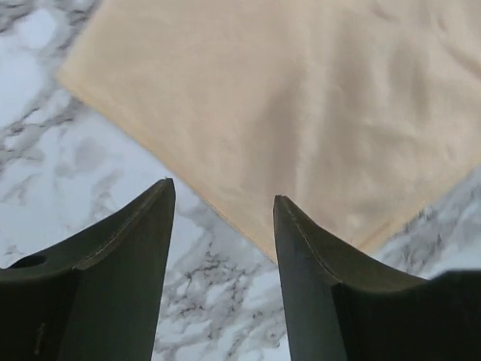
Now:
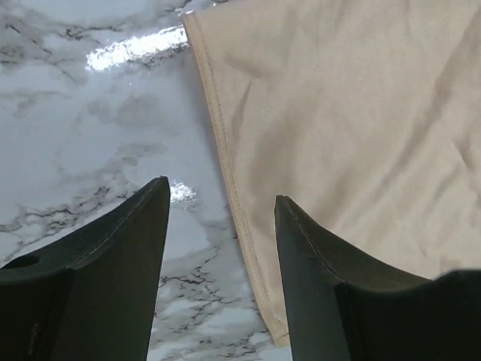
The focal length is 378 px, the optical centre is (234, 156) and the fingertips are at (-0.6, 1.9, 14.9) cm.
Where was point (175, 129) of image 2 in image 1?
[118, 154]
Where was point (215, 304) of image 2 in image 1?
[243, 278]
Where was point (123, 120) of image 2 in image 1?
[83, 168]
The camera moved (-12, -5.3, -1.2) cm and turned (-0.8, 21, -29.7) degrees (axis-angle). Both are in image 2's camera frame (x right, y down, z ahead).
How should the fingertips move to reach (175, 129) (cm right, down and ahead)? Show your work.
Same point in image 1: (118, 154)
Lens distortion: small
Corrected for the turn = (118, 154) rotated by (0.8, -21, 29.7) degrees = (-32, 39)
Parallax in x = -32 − 175 = -207 px
Pixels from centre = -32 − 234 = -266 px
Depth = (focal length × move right − pixels from centre × move ahead) ÷ parallax = (378 × (-12) − (-266) × (-1.2)) ÷ (-207) = (-4536 − 319.2) ÷ (-207) = -4855.2 ÷ (-207) = 23.5 cm
Right of the camera = (x − centre x) × depth ÷ focal length = (175 − 234) × 23.5 ÷ 378 = -3.7 cm
Down from the camera = (y − centre y) × depth ÷ focal length = (129 − 156) × 23.5 ÷ 378 = -1.7 cm
From the fingertips = (right, down, depth) − fingertips = (-3.7, -1.7, 23.5) − (-0.6, 1.9, 14.9) = (-3.1, -3.6, 8.6) cm
Between the fingers? no
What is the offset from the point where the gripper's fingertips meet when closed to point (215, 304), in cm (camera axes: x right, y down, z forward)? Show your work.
Same point in image 1: (243, 278)
Lens distortion: small
Corrected for the turn = (243, 278) rotated by (0.8, -21, 29.7) degrees = (38, 233)
Parallax in x = 38 − 215 = -177 px
Pixels from centre = 38 − 234 = -196 px
Depth = (focal length × move right − pixels from centre × move ahead) ÷ parallax = (378 × (-12) − (-196) × (-1.2)) ÷ (-177) = (-4536 − 235.2) ÷ (-177) = -4771.2 ÷ (-177) = 27.0 cm
Right of the camera = (x − centre x) × depth ÷ focal length = (215 − 234) × 27.0 ÷ 378 = -1.4 cm
Down from the camera = (y − centre y) × depth ÷ focal length = (304 − 156) × 27.0 ÷ 378 = 10.6 cm
From the fingertips = (right, down, depth) − fingertips = (-1.4, 10.6, 27.0) − (-0.6, 1.9, 14.9) = (-0.8, 8.7, 12.1) cm
Between the fingers? no
